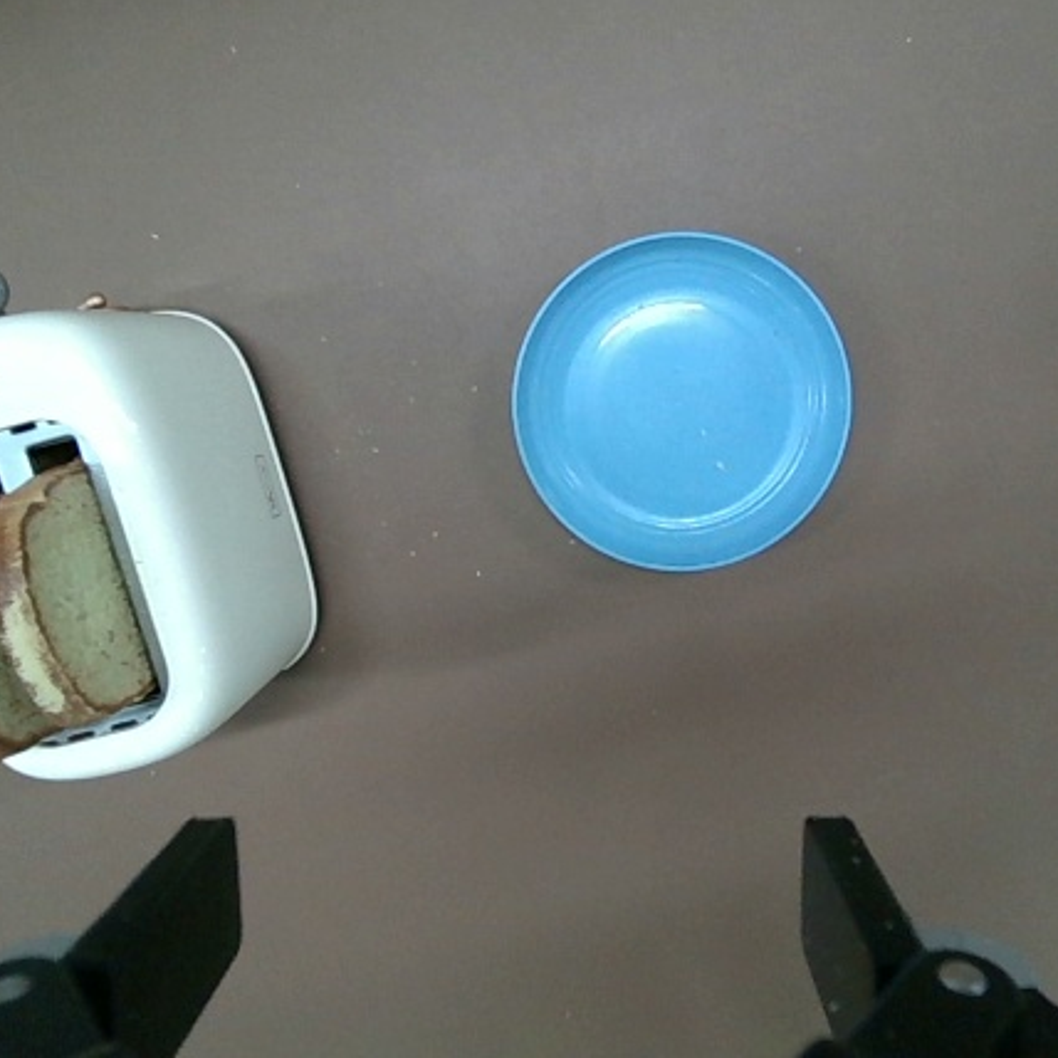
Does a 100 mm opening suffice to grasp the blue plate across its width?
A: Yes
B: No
B: No
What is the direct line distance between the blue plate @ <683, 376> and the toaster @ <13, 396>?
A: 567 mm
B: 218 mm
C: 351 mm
C: 351 mm
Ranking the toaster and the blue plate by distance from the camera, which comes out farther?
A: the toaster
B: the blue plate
B: the blue plate
